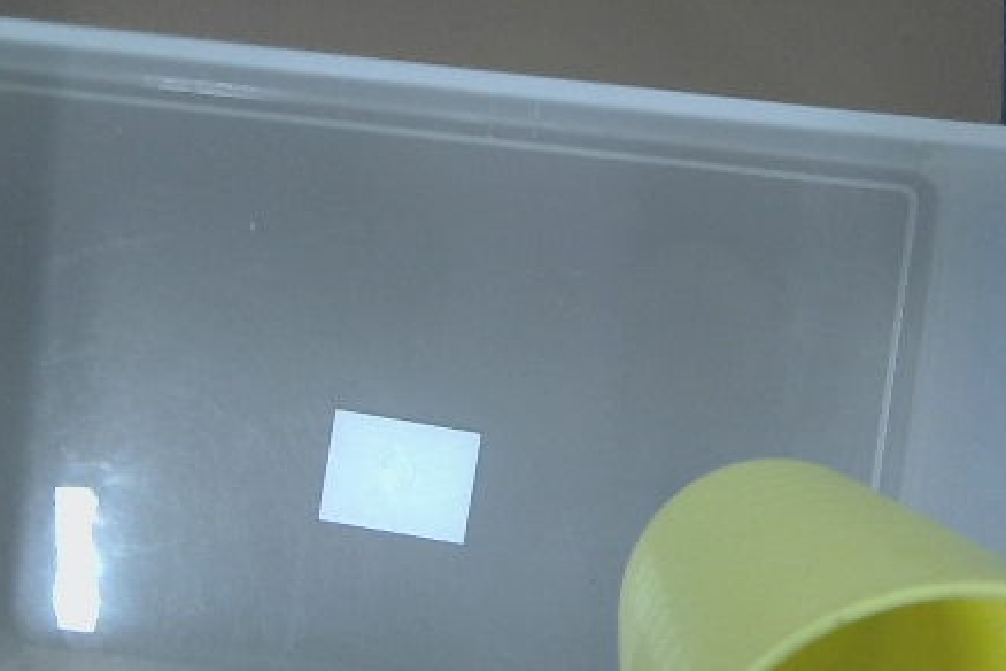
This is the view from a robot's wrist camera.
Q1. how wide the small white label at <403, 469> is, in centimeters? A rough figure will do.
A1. Looks like 4 centimeters.

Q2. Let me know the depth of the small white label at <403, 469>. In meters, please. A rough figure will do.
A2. Somewhere near 0.32 meters.

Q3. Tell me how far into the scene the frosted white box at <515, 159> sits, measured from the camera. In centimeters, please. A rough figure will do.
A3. 31 centimeters or so.

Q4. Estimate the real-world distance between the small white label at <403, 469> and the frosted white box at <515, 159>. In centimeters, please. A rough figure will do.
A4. They're about 10 centimeters apart.

